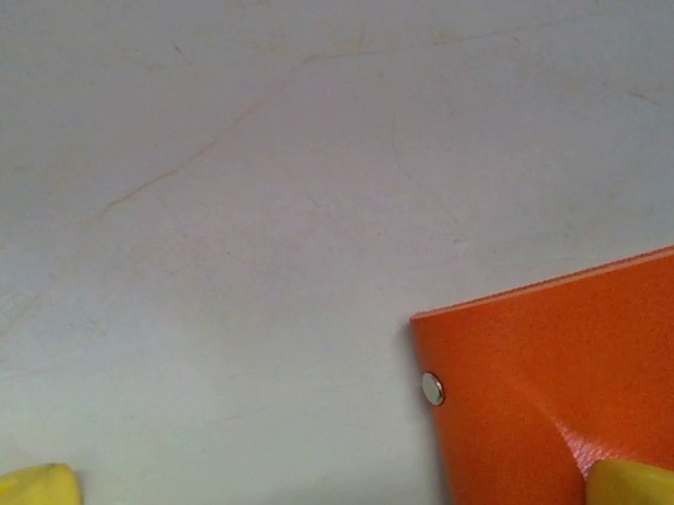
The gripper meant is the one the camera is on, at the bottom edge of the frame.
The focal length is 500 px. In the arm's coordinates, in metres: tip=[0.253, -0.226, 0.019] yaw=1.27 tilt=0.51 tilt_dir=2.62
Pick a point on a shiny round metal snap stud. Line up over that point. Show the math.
Shiny round metal snap stud: pixel (432, 387)
Going straight down, the gripper lands at: (326, 480)
Offset right in the picture ≈ 0.021 m
Offset up in the picture ≈ 0.018 m
Picture right, in the arm's axes = (cos(yaw), sin(yaw)) = (cos(1.27), sin(1.27)) = (0.296, 0.955)
Picture up, in the arm's axes = (-sin(yaw), cos(yaw)) = (-0.955, 0.296)
Move = offset right × picture right + offset up × picture up = 0.021 × (0.296, 0.955) + 0.018 × (-0.955, 0.296) = (-0.011, 0.025) m
New position = tip + move = (0.253, -0.226) + (-0.011, 0.025) = (0.242, -0.201) m
Distance to move = √((-0.011)² + 0.025²) = 0.027 m
Lined up to begin with (within 0.02 m)? 0.027 ≥ 0.02, so no
